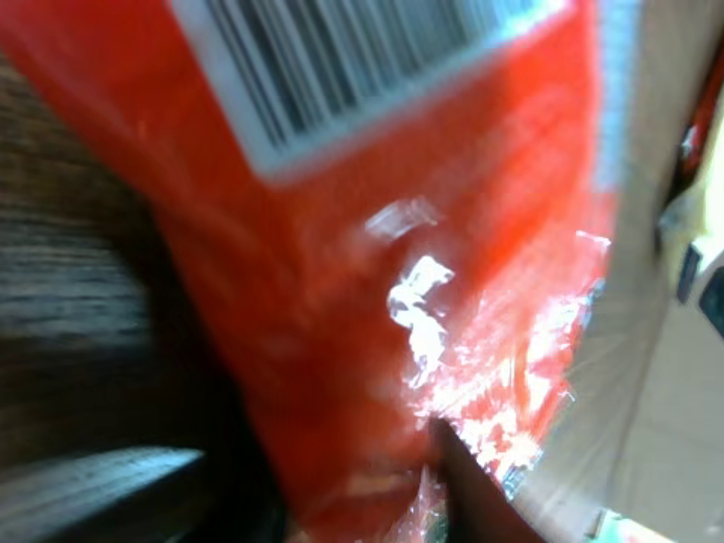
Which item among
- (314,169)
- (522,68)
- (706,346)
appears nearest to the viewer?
(314,169)

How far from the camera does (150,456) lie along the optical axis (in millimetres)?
76

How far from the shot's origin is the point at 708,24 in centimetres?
32.9

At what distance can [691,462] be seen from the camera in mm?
587

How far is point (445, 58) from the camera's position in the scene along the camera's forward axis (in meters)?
0.07

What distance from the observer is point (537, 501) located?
1.011 feet

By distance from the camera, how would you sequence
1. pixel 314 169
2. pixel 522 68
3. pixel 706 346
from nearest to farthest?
pixel 314 169 < pixel 522 68 < pixel 706 346

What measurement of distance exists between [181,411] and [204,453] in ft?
0.04

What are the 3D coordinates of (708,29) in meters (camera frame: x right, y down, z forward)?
(0.240, -0.168, 0.334)

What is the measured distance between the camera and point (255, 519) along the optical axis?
0.198 ft

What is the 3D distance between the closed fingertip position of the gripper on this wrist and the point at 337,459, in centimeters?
2.4

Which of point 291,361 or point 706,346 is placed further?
point 706,346

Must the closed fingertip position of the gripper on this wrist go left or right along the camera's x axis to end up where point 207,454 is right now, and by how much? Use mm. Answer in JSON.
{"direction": "left", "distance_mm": 27}

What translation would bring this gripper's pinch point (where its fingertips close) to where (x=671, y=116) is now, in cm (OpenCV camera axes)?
(19.9, -13.3, 21.5)

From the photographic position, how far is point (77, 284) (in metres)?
0.06

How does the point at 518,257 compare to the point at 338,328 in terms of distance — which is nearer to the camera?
the point at 338,328

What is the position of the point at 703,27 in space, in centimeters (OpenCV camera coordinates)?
(22.6, -16.1, 31.8)

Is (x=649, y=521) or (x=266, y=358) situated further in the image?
(x=649, y=521)

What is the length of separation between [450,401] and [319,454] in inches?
1.00

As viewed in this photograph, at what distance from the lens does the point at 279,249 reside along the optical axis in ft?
0.20

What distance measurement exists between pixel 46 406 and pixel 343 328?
0.04 metres

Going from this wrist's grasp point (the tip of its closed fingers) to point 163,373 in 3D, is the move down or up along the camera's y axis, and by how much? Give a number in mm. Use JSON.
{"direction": "up", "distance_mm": 19}

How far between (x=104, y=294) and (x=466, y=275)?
0.06m

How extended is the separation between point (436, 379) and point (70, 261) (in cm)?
5.6

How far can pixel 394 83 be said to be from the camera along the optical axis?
6.8cm

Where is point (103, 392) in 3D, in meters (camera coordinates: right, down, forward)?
(-0.036, 0.017, 0.067)

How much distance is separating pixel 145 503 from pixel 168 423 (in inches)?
0.53
